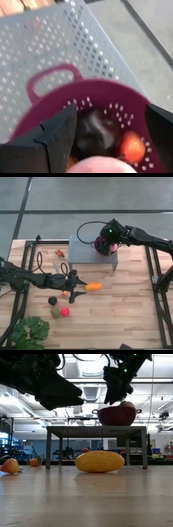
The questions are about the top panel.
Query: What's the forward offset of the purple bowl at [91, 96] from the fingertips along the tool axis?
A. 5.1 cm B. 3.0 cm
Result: A
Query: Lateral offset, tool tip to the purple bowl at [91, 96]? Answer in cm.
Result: 1.9 cm left
